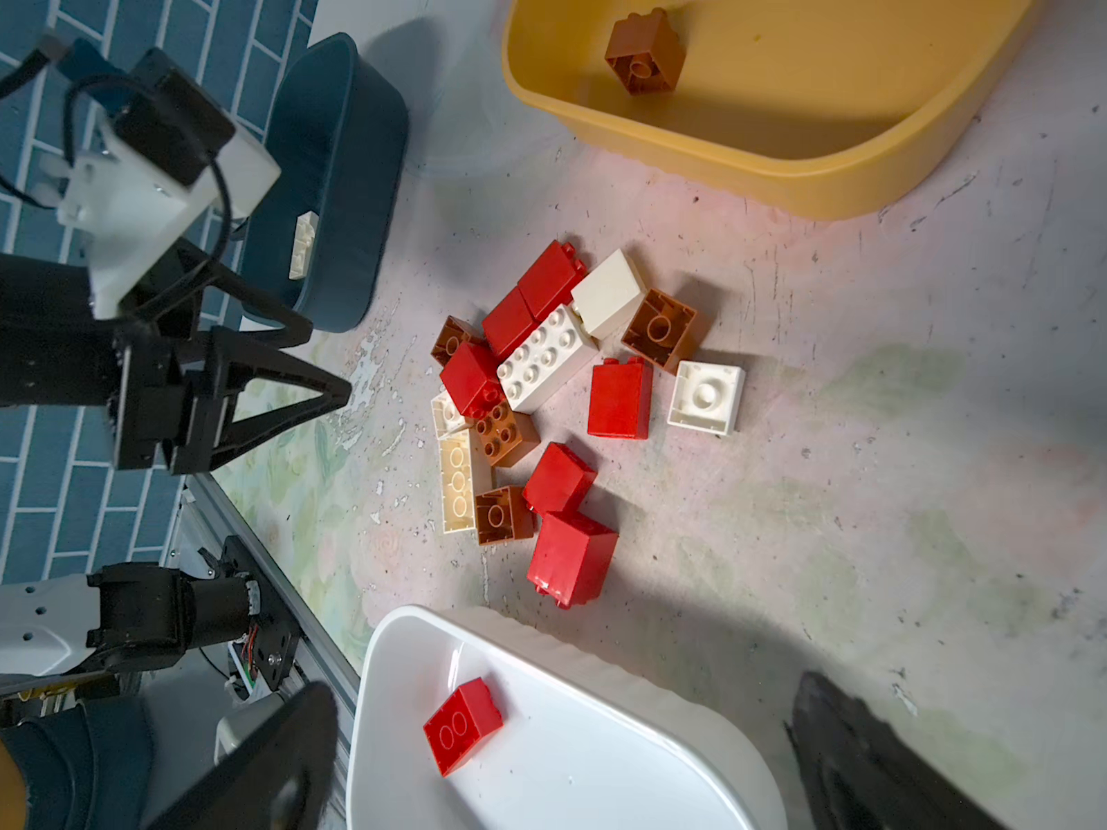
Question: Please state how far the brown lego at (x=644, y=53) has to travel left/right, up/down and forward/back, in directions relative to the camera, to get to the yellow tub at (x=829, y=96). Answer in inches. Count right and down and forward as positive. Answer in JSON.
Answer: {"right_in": 3.3, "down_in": 1.7, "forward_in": -1.2}

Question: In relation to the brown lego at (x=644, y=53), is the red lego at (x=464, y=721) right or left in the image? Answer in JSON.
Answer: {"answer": "left"}

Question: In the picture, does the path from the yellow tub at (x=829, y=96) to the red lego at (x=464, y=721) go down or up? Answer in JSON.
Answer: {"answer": "down"}

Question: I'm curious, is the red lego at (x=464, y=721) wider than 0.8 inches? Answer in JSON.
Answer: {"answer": true}

